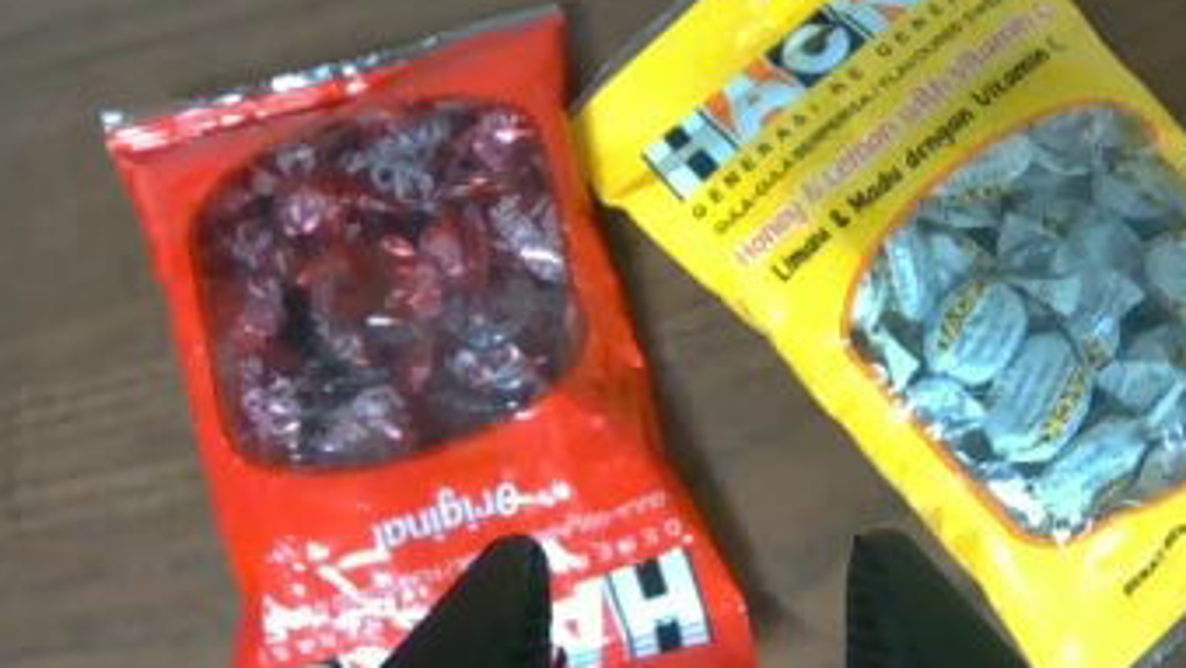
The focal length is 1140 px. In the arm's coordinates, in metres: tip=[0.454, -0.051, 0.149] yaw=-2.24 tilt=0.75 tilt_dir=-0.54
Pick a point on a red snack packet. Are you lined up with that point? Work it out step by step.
Red snack packet: at (400, 323)
Spot straight below the gripper: (771, 594)
Error right in the picture ~ -0.077 m
Error up in the picture ~ 0.055 m
Picture right, in the arm's axes = (cos(yaw), sin(yaw)) = (cos(-2.24), sin(-2.24)) = (-0.620, -0.784)
Picture up, in the arm's axes = (-sin(yaw), cos(yaw)) = (0.784, -0.620)
Move = error right * picture right + error up * picture up = -0.077 * (-0.620, -0.784) + 0.055 * (0.784, -0.620) = (0.091, 0.026) m
Goal = tip + move = (0.454, -0.051) + (0.091, 0.026) = (0.545, -0.025) m
Length of the move = sqrt(0.091**2 + 0.026**2) = 0.095 m
Lined up (within 0.02 m)? 0.095 >= 0.02, so no
